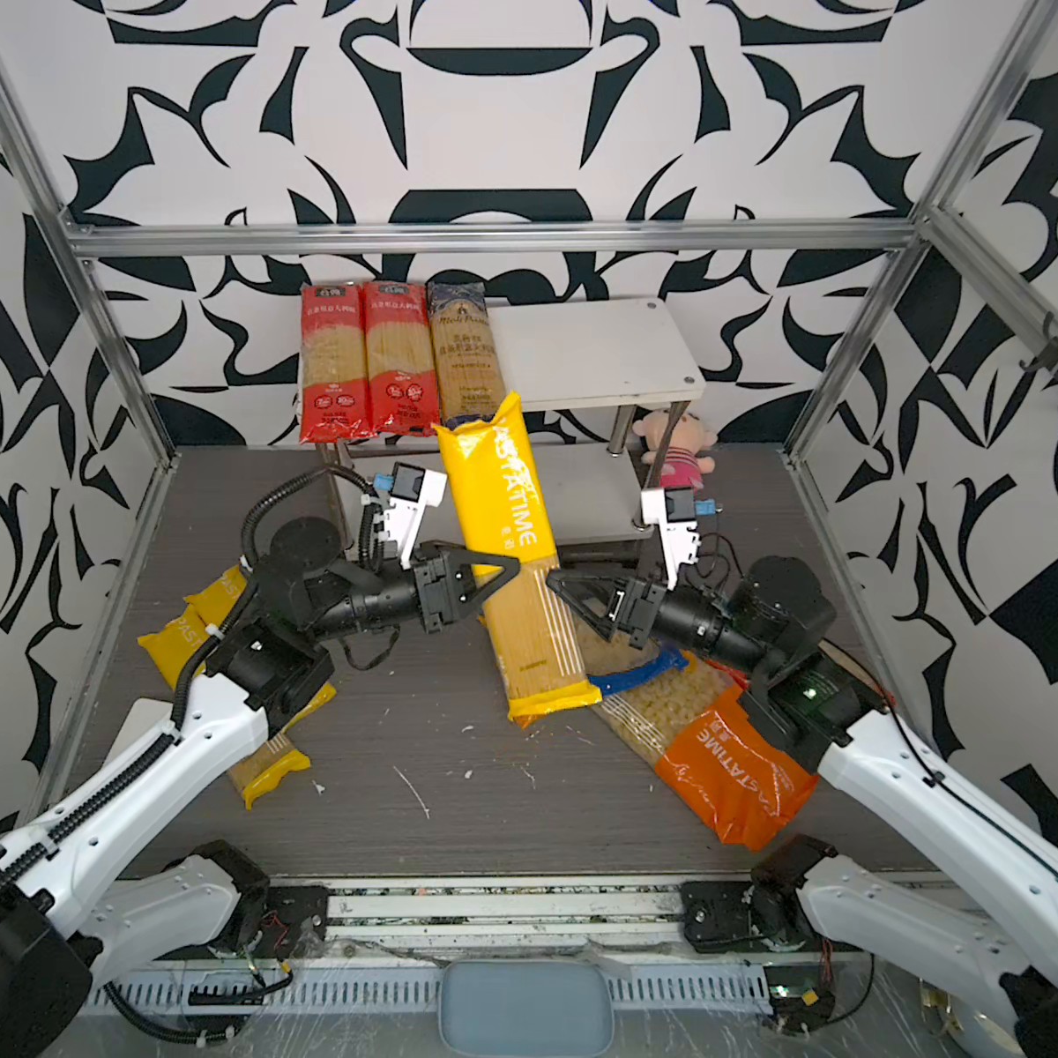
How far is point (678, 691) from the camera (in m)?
0.883
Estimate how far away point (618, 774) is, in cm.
86.6
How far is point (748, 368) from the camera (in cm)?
116.3
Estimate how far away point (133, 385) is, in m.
1.144
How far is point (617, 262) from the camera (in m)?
1.017
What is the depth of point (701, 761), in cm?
84.2
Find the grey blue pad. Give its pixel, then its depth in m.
(487, 1004), 0.680 m
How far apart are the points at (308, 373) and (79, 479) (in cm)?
46.1
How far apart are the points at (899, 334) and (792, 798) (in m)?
0.704
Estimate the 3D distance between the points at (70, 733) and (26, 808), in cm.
10.6
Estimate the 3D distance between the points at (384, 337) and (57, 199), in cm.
50.6
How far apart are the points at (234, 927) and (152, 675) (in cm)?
39.9
